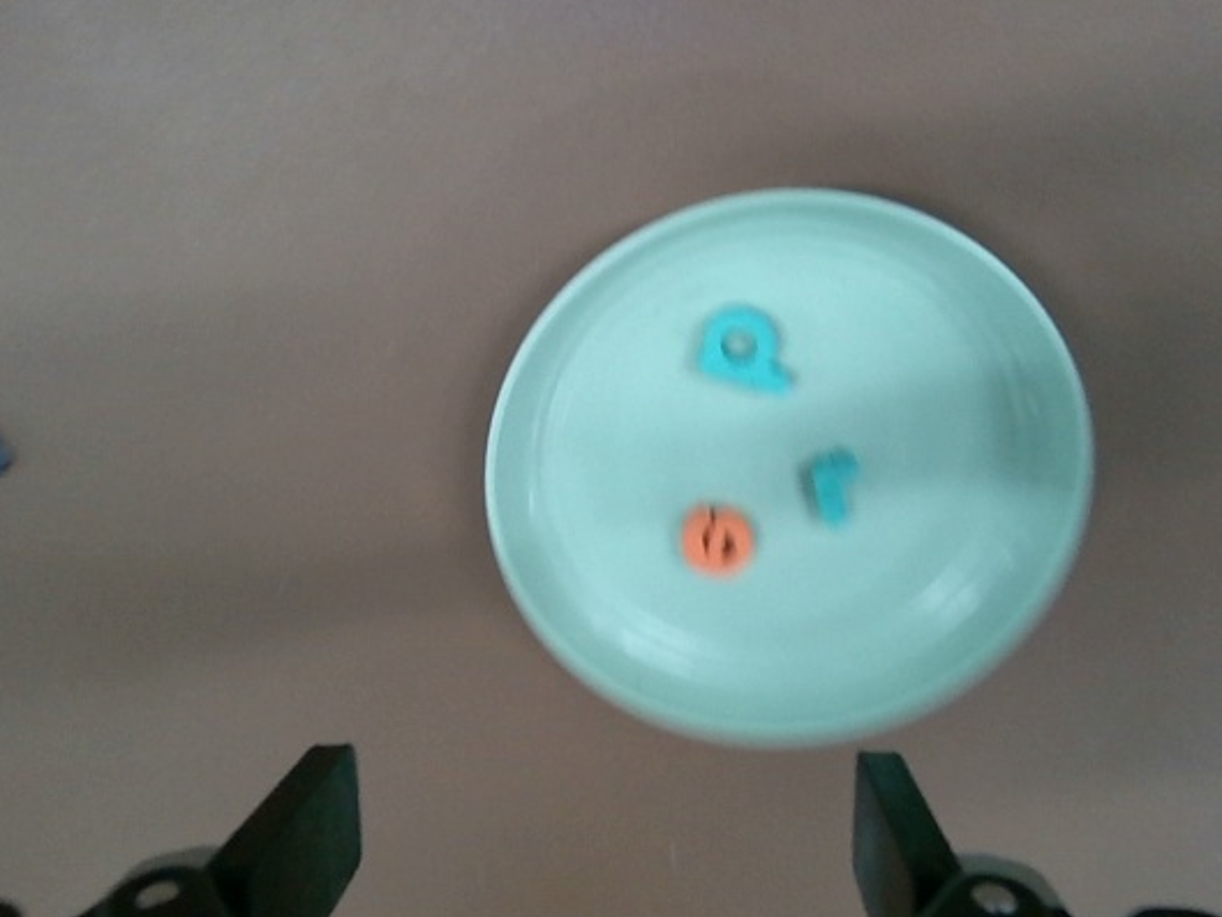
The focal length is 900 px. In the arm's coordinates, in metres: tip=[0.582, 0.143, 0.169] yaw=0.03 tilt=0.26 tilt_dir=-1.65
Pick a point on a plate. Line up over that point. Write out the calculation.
Plate: at (793, 440)
Where the gripper would land: (649, 453)
Error right in the picture ≈ 0.050 m
Error up in the picture ≈ 0.004 m
Picture right, in the arm's axes = (cos(yaw), sin(yaw)) = (cos(0.03), sin(0.03)) = (1.000, 0.030)
Picture up, in the arm's axes = (-sin(yaw), cos(yaw)) = (-0.030, 1.000)
Move = error right × picture right + error up × picture up = 0.050 × (1.000, 0.030) + 0.004 × (-0.030, 1.000) = (0.050, 0.005) m
Goal = tip + move = (0.582, 0.143) + (0.050, 0.005) = (0.632, 0.148) m
Length of the move = √(0.050² + 0.005²) = 0.050 m
Lined up to begin with (within 0.02 m)? 0.050 ≥ 0.02, so no
